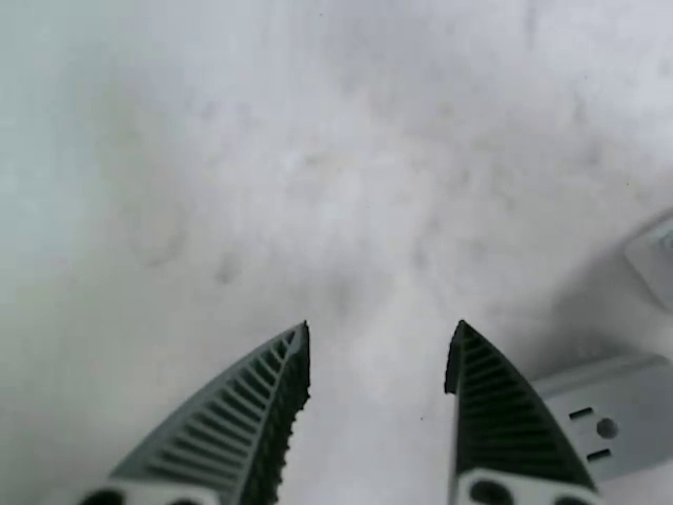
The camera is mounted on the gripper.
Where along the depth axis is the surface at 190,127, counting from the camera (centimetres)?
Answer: 15.9 centimetres
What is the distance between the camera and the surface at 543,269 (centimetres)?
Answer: 14.4 centimetres
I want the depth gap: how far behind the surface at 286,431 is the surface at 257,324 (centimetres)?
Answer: 5.1 centimetres
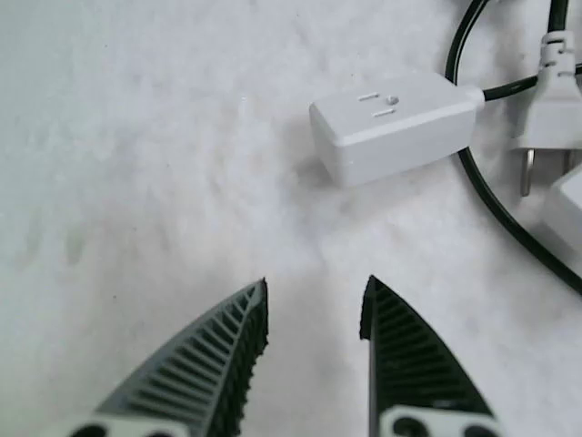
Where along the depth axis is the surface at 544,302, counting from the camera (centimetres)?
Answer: 12.3 centimetres
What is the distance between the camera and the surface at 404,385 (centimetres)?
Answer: 8.6 centimetres
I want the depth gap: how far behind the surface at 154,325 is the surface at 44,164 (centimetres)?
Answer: 2.3 centimetres
